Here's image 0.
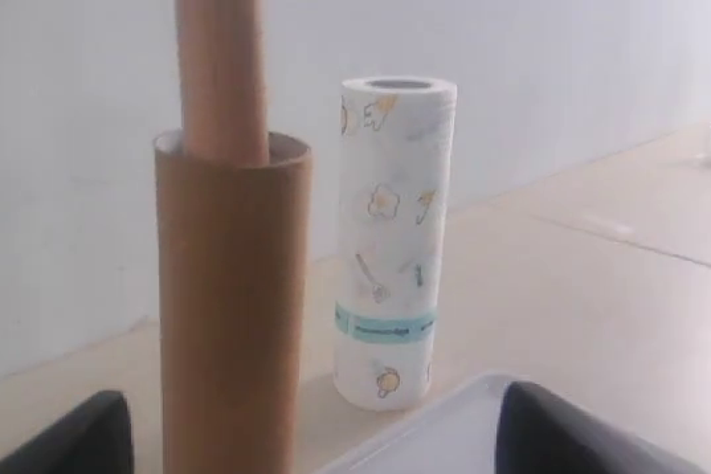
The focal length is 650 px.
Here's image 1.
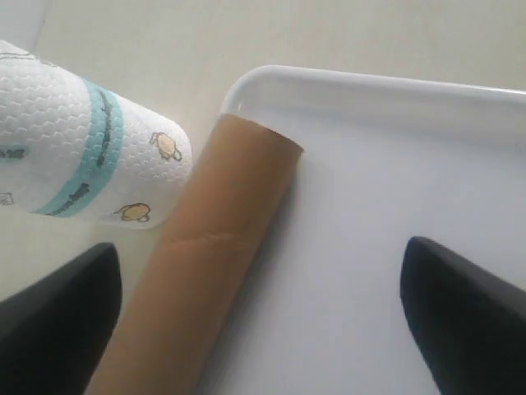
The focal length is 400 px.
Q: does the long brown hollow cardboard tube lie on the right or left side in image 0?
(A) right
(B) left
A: B
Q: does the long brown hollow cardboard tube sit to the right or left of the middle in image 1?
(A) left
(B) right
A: A
